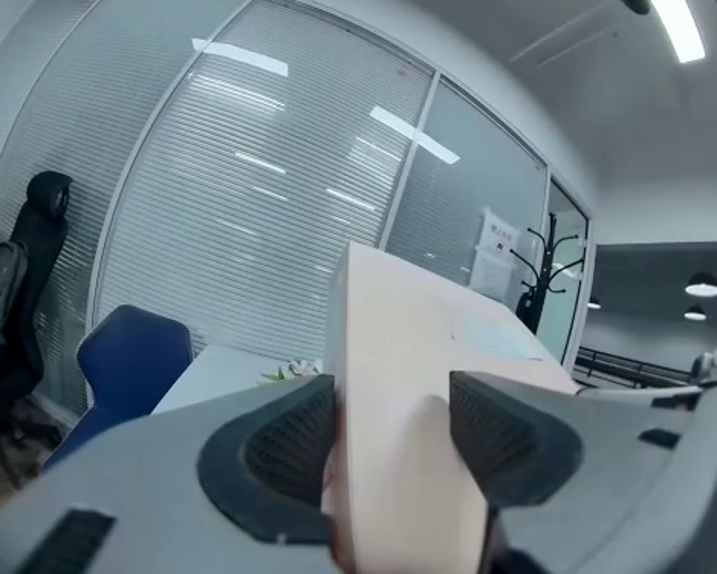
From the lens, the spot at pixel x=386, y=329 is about 12.1 cm away.
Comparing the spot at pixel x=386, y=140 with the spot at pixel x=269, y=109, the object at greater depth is the spot at pixel x=386, y=140.
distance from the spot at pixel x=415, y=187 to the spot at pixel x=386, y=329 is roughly 100.4 cm
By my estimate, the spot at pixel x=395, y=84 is 87.4 cm from the camera.
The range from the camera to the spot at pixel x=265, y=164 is 79.2 cm.
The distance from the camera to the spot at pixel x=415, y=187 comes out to 96.9 cm.
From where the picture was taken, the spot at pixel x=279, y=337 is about 89.6 cm away.
